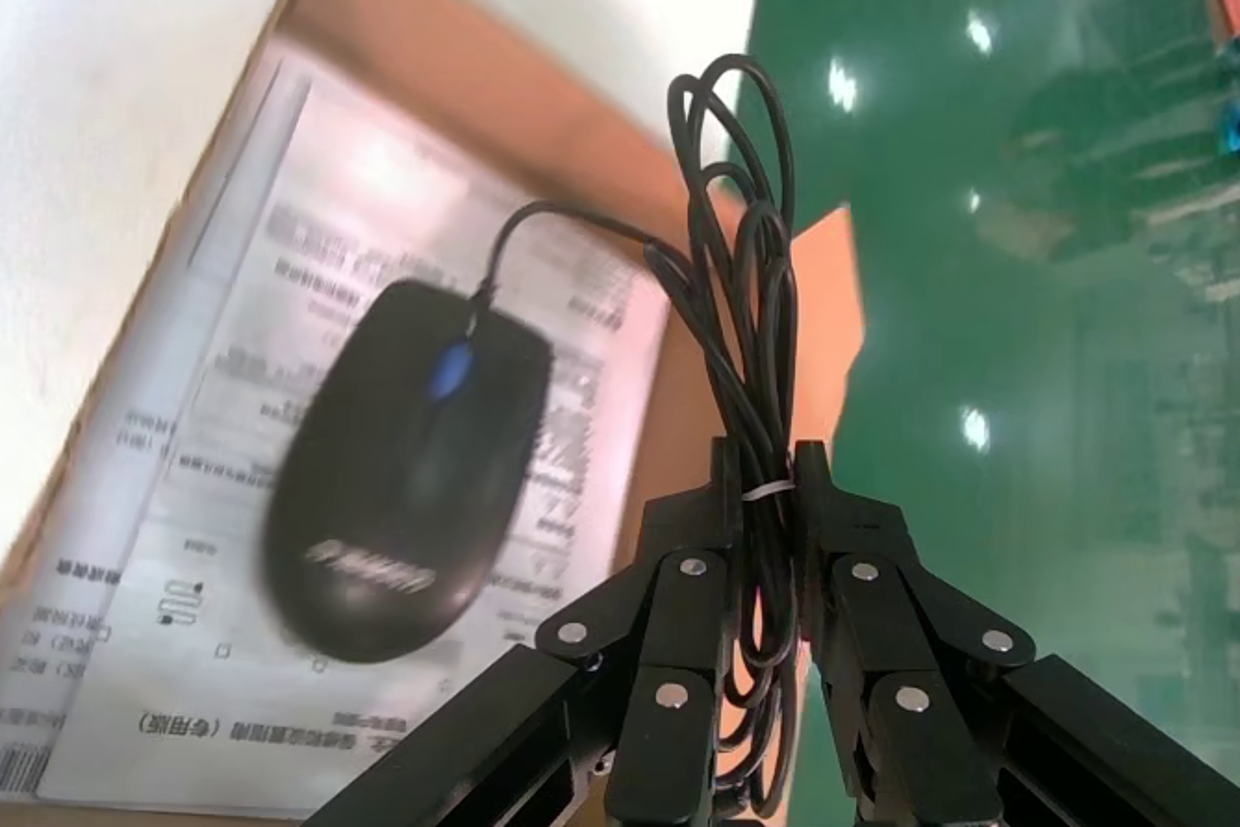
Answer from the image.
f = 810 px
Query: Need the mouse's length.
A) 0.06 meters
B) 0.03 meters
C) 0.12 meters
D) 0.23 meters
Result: C)
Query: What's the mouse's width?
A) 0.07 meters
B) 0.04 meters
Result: A)
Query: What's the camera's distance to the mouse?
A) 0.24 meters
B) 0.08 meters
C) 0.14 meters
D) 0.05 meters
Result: A)
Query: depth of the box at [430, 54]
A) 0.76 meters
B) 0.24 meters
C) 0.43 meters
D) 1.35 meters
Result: B)
